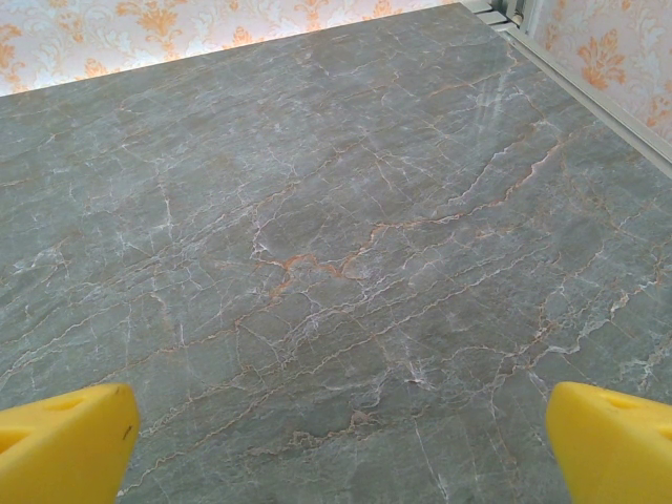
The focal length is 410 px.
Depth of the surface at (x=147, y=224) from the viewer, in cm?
Estimated at 23.5cm.

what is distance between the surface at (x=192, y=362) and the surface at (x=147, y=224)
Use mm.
I get 98mm.

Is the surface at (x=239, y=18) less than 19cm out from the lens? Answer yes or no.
no

